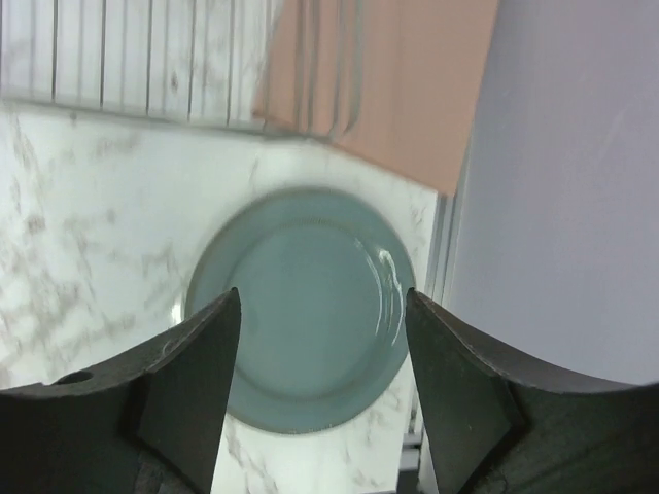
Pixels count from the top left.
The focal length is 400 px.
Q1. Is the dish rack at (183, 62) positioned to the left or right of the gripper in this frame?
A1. left

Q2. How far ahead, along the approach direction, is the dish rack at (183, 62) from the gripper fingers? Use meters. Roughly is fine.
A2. around 0.25 meters

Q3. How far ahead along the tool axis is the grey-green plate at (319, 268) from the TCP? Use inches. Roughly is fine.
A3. around 6 inches

